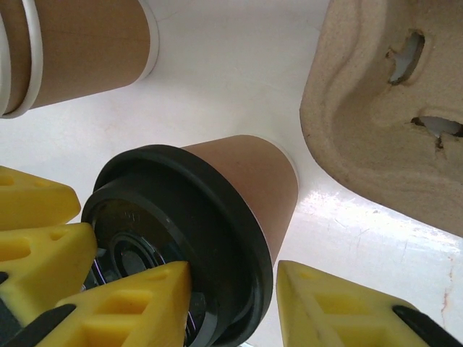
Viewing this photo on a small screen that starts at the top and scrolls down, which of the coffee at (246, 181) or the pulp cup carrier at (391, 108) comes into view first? the pulp cup carrier
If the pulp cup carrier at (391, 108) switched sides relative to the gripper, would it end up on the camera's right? no
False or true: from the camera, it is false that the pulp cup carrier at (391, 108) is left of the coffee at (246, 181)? true
